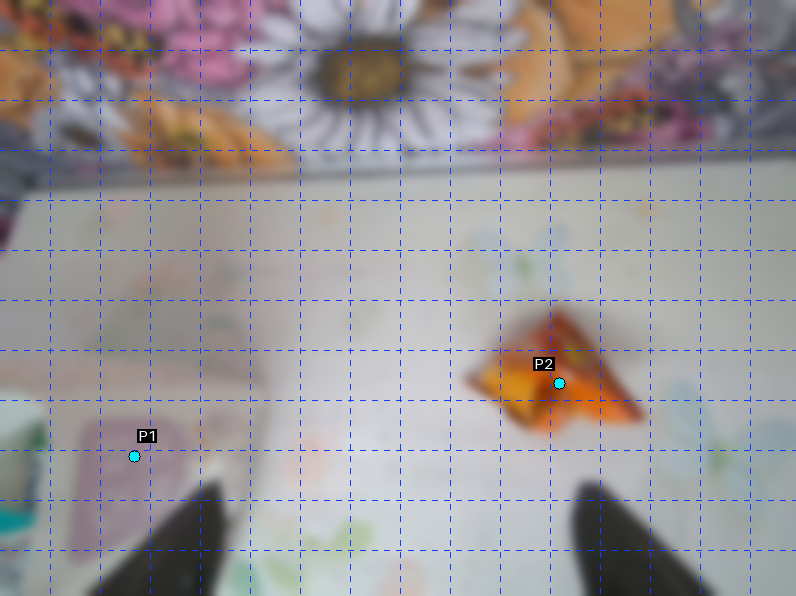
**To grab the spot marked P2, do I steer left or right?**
right

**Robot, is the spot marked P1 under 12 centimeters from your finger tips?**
no

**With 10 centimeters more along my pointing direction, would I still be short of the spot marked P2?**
yes

